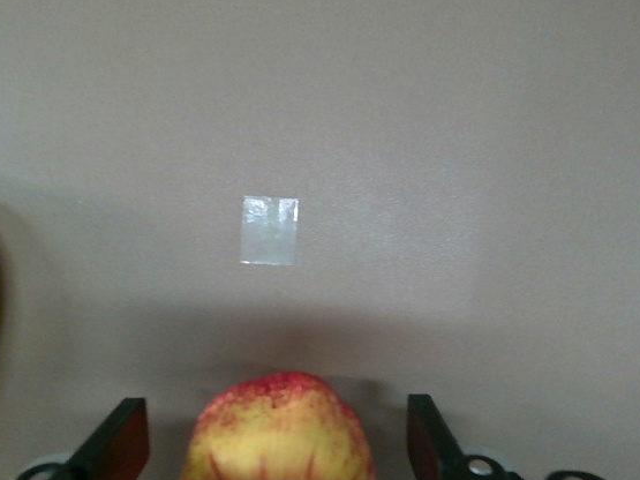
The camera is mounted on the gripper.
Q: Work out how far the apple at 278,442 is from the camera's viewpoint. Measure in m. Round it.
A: Approximately 0.14 m
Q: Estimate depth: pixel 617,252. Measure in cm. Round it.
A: Approximately 20 cm
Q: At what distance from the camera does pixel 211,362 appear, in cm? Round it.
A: Approximately 19 cm
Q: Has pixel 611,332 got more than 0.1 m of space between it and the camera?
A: Yes
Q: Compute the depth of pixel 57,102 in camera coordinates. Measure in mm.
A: Approximately 199 mm
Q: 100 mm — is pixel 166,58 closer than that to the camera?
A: No
